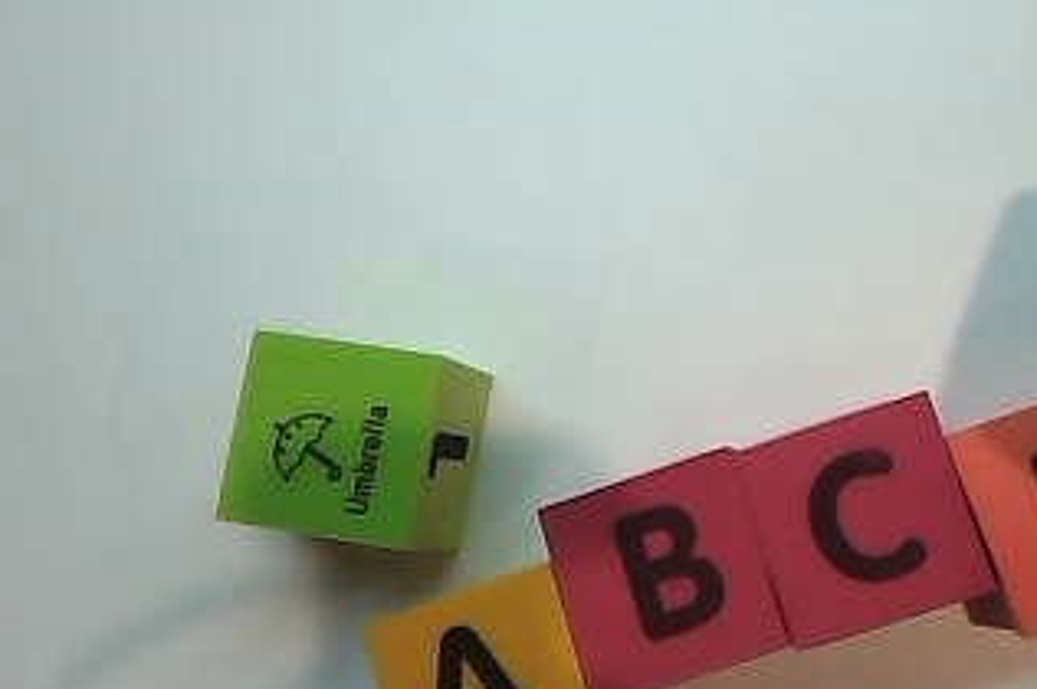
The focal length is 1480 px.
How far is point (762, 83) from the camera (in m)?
0.435
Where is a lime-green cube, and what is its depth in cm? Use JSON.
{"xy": [356, 441], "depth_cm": 38.2}
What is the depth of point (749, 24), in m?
0.440
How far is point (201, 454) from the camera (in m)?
0.441
